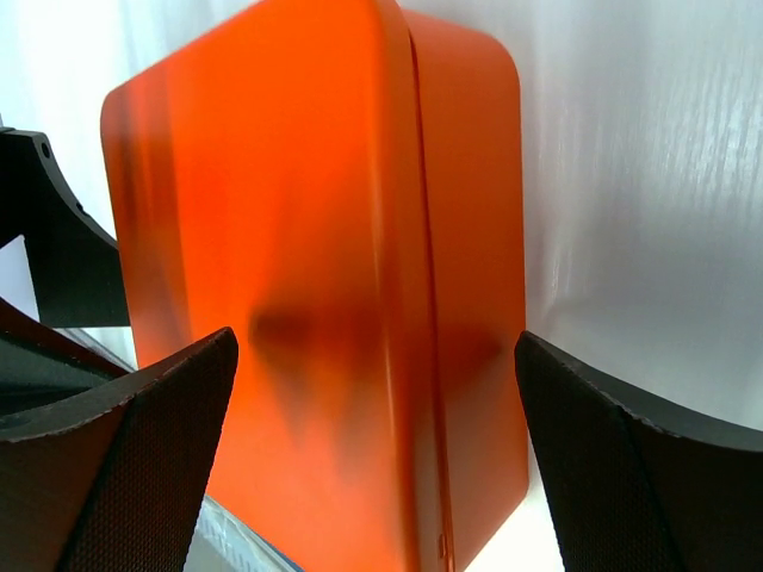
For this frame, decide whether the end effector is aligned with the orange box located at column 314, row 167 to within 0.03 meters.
no
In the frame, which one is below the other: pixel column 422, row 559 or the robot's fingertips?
pixel column 422, row 559
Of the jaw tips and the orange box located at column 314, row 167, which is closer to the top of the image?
the orange box located at column 314, row 167
